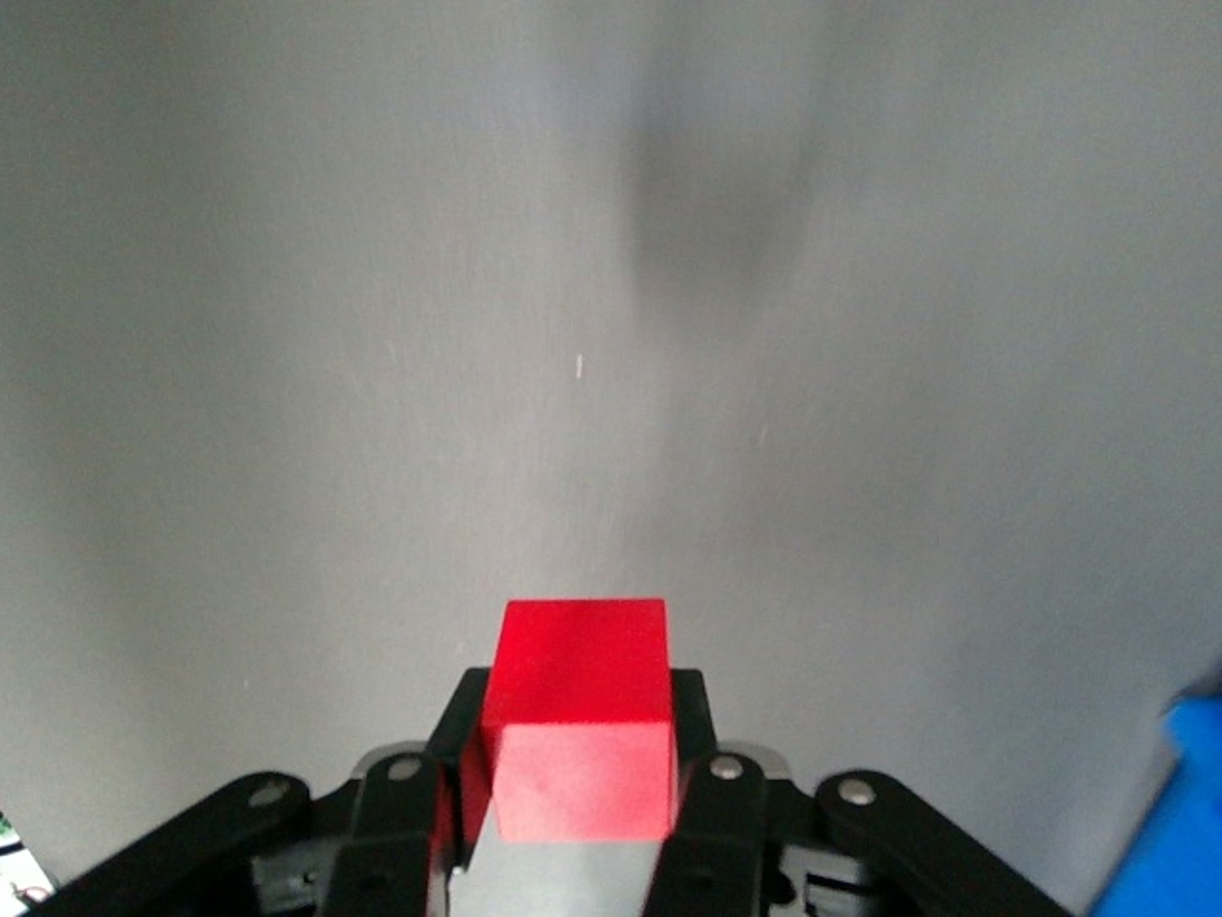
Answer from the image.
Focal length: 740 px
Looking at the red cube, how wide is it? Approx. 3.3 cm
